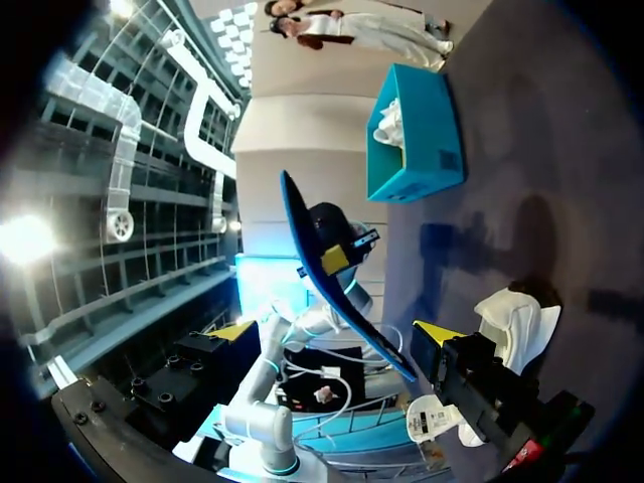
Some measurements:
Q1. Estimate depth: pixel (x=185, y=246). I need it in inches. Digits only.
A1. 182.5

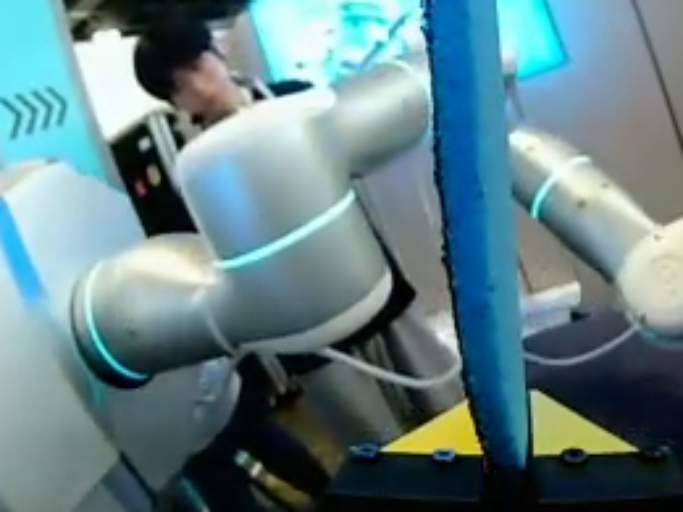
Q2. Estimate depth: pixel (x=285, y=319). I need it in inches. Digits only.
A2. 16.3

